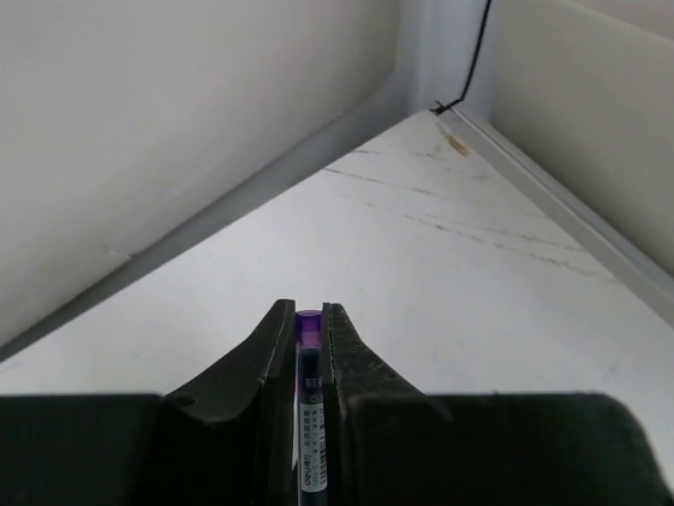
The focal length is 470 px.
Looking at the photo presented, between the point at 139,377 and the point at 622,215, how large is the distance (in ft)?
1.465

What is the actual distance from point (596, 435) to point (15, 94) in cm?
36.9

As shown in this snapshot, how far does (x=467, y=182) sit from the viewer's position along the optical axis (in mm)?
446

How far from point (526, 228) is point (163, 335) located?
327 millimetres

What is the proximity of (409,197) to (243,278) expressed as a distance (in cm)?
16.9

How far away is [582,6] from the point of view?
367mm

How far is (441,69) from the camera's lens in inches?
24.76

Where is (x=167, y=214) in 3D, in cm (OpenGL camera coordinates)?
(-17.2, 3.9, -47.3)

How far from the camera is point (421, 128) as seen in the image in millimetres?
479

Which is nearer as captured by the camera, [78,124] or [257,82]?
[78,124]

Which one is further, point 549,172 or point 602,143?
point 549,172

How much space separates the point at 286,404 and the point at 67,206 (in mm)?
365

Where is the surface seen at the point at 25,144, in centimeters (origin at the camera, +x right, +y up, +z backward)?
(-22.0, 7.6, -32.6)

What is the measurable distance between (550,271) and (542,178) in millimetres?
104

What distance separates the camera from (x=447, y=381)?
0.359 metres

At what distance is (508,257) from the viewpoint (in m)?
0.406

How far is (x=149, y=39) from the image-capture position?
337 mm

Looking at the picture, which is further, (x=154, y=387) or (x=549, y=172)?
(x=549, y=172)

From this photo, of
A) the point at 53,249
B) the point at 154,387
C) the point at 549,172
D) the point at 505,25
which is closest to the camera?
the point at 154,387

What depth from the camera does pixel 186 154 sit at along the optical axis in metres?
0.438

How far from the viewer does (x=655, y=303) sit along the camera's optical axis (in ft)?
1.253

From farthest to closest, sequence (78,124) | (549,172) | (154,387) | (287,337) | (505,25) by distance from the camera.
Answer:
1. (549,172)
2. (505,25)
3. (154,387)
4. (78,124)
5. (287,337)

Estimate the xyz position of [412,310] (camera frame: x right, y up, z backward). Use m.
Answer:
(0.062, -0.048, -0.388)
